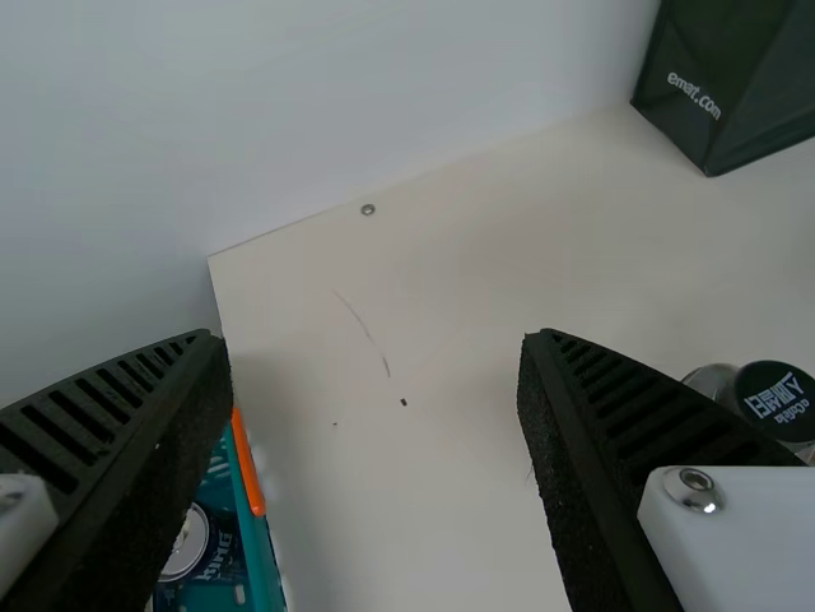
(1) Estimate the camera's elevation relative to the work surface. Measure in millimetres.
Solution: approximately 390 mm
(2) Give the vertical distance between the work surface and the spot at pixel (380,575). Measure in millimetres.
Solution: approximately 0 mm
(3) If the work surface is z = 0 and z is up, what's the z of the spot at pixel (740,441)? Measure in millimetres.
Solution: approximately 304 mm
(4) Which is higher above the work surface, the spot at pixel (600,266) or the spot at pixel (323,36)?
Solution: the spot at pixel (323,36)
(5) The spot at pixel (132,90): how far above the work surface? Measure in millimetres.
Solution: approximately 181 mm
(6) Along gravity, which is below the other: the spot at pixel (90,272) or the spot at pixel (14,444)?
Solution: the spot at pixel (90,272)
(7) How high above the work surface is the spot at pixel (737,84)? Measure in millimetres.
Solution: approximately 84 mm
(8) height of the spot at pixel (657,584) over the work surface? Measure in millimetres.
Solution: approximately 317 mm
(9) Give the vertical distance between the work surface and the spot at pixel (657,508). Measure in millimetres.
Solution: approximately 317 mm
